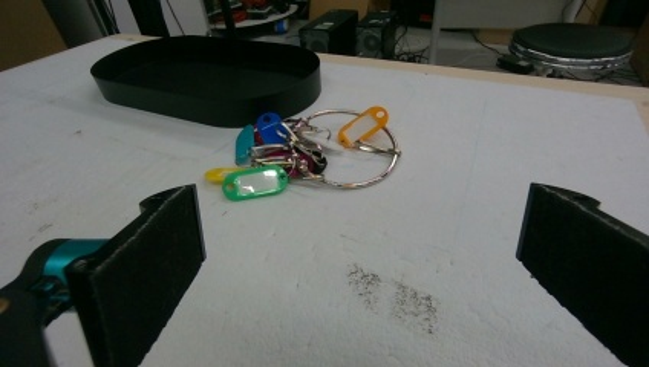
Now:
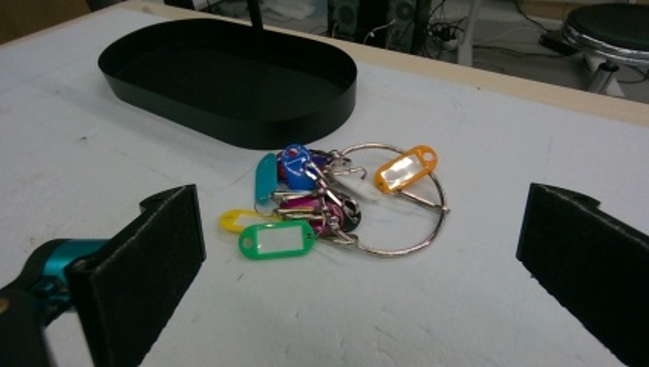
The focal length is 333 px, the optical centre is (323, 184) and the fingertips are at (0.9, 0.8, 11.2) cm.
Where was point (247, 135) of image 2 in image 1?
[227, 113]
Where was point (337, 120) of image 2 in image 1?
[306, 100]
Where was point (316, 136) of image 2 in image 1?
[287, 113]
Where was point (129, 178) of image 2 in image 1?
[122, 156]
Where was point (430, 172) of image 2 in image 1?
[384, 126]
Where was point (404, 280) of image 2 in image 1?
[364, 202]
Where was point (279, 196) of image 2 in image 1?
[255, 150]
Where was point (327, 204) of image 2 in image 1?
[297, 153]
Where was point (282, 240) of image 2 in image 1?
[259, 184]
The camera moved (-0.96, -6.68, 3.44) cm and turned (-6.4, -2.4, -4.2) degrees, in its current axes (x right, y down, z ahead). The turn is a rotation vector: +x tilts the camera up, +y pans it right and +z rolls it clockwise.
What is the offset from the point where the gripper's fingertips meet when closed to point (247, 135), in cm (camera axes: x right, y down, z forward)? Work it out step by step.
Same point in image 1: (227, 113)
Lens distortion: small
Corrected for the turn = (227, 113) rotated by (6.4, 2.4, 4.2) degrees = (246, 67)
Disparity in y = 67 - 135 = -68 px
Pixels from centre = 67 - 184 = -117 px
Depth = (focal length * move down - pixels from centre * move ahead) / disparity = (333 * (-6.68) - (-117) * 3.44) / (-68) = (-2224.44 - (-402.48)) / (-68) = -1821.96 / (-68) = 26.8 cm
Right of the camera = (x - centre x) * depth / focal length = (247 - 323) * 26.8 / 333 = -6.1 cm
Down from the camera = (y - centre y) * depth / focal length = (135 - 184) * 26.8 / 333 = -3.9 cm
Offset = (right, down, depth) - fingertips = (-6.1, -3.9, 26.8) - (0.9, 0.8, 11.2) = (-7.0, -4.7, 15.6) cm
If I closed now, would that point be between the fingertips? no
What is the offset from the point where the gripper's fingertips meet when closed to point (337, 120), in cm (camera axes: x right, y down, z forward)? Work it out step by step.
Same point in image 1: (306, 100)
Lens distortion: small
Corrected for the turn = (306, 100) rotated by (6.4, 2.4, 4.2) degrees = (327, 59)
Disparity in y = 59 - 120 = -61 px
Pixels from centre = 59 - 184 = -125 px
Depth = (focal length * move down - pixels from centre * move ahead) / disparity = (333 * (-6.68) - (-125) * 3.44) / (-61) = (-2224.44 - (-430)) / (-61) = -1794.44 / (-61) = 29.4 cm
Right of the camera = (x - centre x) * depth / focal length = (337 - 323) * 29.4 / 333 = 1.2 cm
Down from the camera = (y - centre y) * depth / focal length = (120 - 184) * 29.4 / 333 = -5.7 cm
Offset = (right, down, depth) - fingertips = (1.2, -5.7, 29.4) - (0.9, 0.8, 11.2) = (0.3, -6.5, 18.2) cm
If I closed now, would that point be between the fingertips? no
